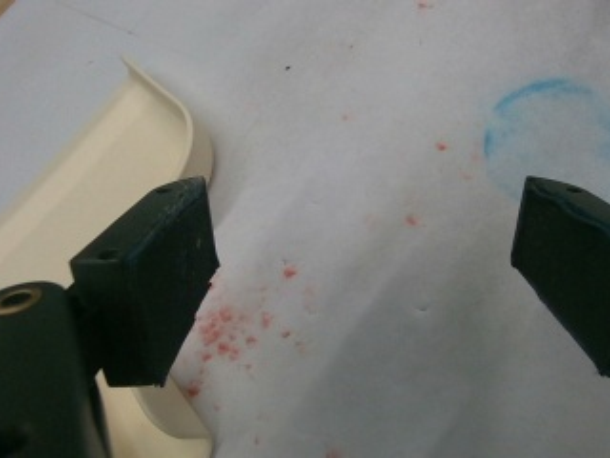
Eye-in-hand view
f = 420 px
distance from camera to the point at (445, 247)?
about 12.8 centimetres
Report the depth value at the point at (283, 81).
about 18.7 centimetres
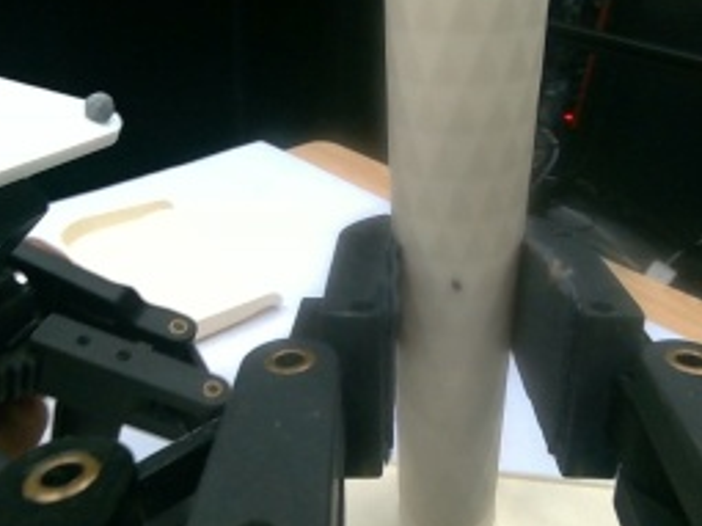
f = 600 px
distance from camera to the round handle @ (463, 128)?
about 8.0 centimetres
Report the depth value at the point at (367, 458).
about 8.3 centimetres
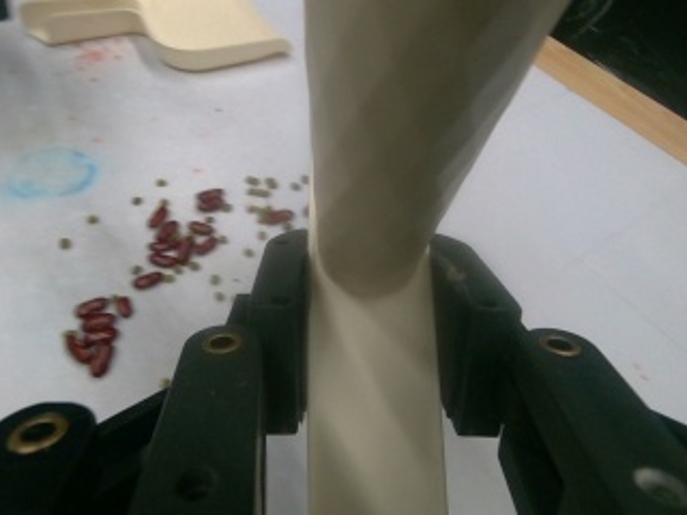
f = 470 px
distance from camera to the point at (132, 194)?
about 27.3 centimetres
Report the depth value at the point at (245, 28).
about 39.4 centimetres
